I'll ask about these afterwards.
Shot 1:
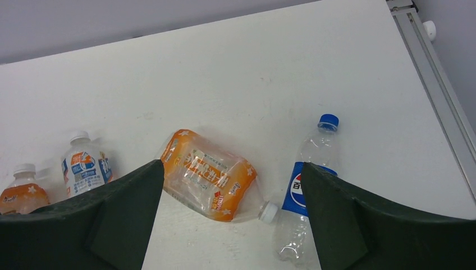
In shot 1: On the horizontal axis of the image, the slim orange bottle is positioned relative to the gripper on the left.
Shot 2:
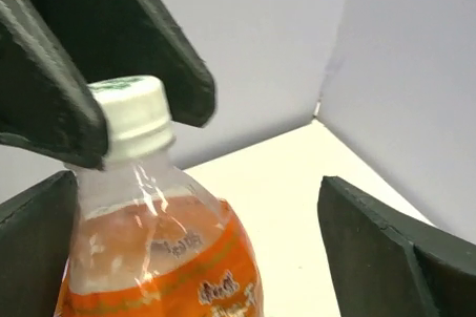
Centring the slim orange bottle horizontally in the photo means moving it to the right.
